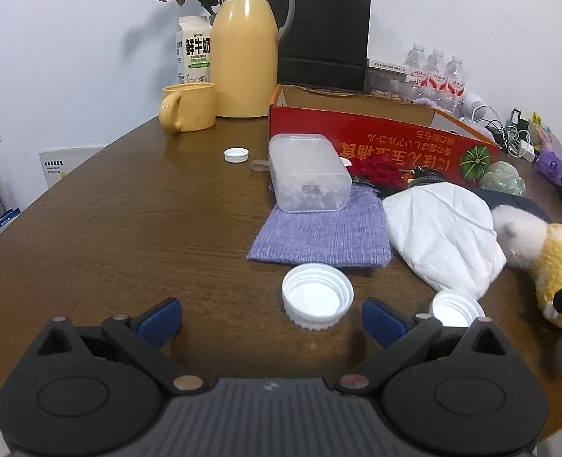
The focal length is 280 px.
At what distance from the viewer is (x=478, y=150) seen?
31.2cm

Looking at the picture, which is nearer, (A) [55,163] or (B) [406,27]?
(B) [406,27]

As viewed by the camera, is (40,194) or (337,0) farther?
(40,194)

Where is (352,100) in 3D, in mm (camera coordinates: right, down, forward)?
(140, -247, 499)

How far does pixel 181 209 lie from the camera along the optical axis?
252mm

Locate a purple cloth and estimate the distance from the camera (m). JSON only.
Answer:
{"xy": [323, 232], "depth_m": 0.216}

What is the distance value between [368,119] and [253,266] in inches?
8.81

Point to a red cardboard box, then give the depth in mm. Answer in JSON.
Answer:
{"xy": [380, 139], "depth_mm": 318}

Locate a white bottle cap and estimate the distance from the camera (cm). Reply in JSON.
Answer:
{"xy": [317, 295], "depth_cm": 15.6}

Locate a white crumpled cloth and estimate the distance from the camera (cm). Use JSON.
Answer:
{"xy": [443, 232], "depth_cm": 18.9}

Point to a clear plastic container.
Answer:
(306,172)

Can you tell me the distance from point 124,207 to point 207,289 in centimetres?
14.6

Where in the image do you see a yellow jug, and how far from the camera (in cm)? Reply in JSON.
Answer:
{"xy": [245, 48], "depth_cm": 45.2}

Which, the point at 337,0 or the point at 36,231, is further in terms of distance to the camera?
the point at 337,0

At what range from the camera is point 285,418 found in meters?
0.048

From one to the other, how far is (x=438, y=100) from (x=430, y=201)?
0.648m

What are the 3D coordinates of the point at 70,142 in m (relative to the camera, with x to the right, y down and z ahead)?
(-0.824, -0.340, 0.852)

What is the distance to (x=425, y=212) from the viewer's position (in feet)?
0.666

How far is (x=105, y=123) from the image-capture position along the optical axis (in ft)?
2.663

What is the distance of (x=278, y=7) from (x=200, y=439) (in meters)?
0.743

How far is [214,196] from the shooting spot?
27.4 cm

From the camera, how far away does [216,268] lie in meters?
0.192

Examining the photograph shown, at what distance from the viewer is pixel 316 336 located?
0.152 m
